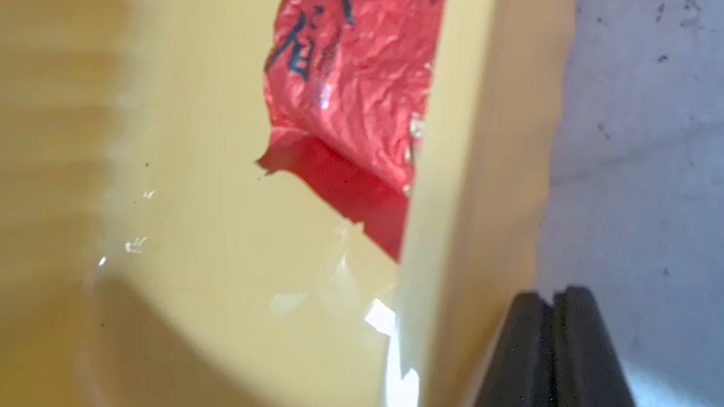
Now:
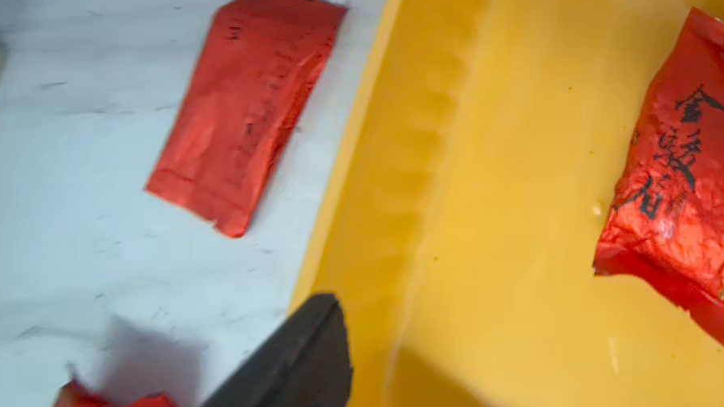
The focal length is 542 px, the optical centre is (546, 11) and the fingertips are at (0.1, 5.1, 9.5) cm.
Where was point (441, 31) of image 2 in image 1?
out of view
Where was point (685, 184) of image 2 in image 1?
[341, 16]
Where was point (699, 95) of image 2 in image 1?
out of view
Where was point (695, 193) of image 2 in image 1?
[353, 30]
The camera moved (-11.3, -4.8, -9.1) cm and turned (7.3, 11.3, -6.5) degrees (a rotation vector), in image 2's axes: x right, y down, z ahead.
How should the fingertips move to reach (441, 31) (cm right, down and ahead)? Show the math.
In image 1: out of view, so can't triangulate
Depth by eye ≈ 21.4 cm
Right of the camera = (x - centre x) × depth / focal length = (441 - 546) × 21.4 / 542 = -4.1 cm
Down from the camera = (y - centre y) × depth / focal length = (31 - 11) × 21.4 / 542 = 0.8 cm
Offset = (right, down, depth) - fingertips = (-4.1, 0.8, 21.4) - (0.1, 5.1, 9.5) = (-4.2, -4.3, 11.9) cm
Between the fingers? no
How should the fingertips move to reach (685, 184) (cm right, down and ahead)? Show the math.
In image 1: (341, 16)
Lens distortion: small
With the camera's turn undone = (341, 16) rotated by (-7.3, -11.3, 6.5) degrees = (202, 57)
Disparity in x = 202 - 685 = -483 px
Pixels from centre = 202 - 546 = -344 px
Depth = (focal length × move right - pixels from centre × move ahead) / disparity = (542 × (-11.3) - (-344) × (-9.1)) / (-483) = (-6124.6 - 3130.4) / (-483) = -9255 / (-483) = 19.2 cm
Right of the camera ≈ 5.0 cm
Down from the camera ≈ 5.7 cm
Offset = (right, down, depth) - fingertips = (5.0, 5.7, 19.2) - (0.1, 5.1, 9.5) = (4.9, 0.6, 9.7) cm
Between the fingers? no
